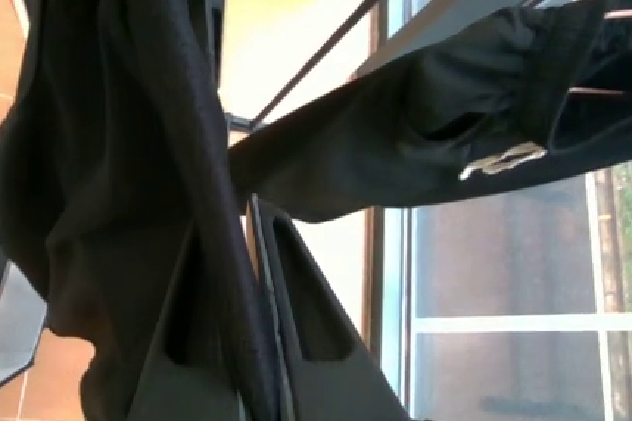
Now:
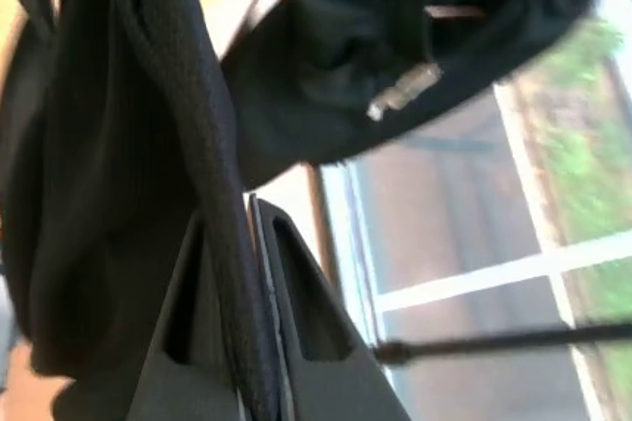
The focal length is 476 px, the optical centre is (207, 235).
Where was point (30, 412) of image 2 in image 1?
[51, 388]
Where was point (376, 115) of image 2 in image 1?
[465, 175]
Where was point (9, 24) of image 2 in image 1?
out of view
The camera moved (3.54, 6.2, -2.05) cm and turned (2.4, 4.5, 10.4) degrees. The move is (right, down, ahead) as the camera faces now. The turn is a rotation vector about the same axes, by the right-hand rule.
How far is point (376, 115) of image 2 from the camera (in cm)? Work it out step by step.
Match in image 1: (465, 175)
Lens distortion: small
With the camera's turn undone = (465, 175) rotated by (-2.4, -4.5, -10.4) degrees = (405, 157)
Disparity in y = 157 - 115 = 42 px
Pixels from centre = 157 - 235 = -78 px
Depth = (focal length * move down - pixels from centre * move ahead) / disparity = (476 * 6.2 - (-78) * (-2.05)) / 42 = (2951.2 - 159.9) / 42 = 2791.3 / 42 = 66.5 cm
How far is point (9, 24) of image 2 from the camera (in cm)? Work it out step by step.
Match in image 1: out of view, so can't triangulate
Depth ≈ 138.7 cm
